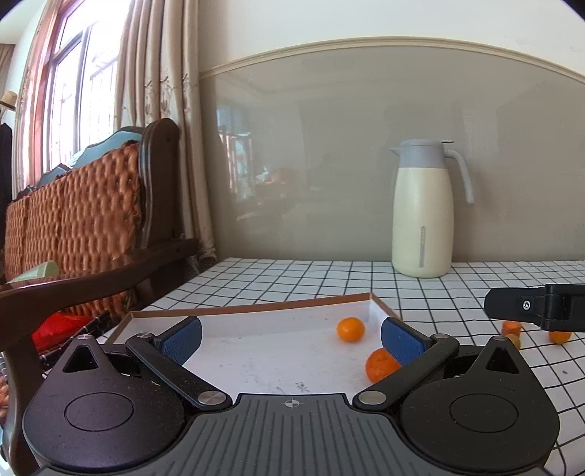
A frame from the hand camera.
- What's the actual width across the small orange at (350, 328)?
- 3.4 cm
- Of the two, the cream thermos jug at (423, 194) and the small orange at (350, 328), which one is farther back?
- the cream thermos jug
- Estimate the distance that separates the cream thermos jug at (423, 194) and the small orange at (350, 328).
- 30.6 cm
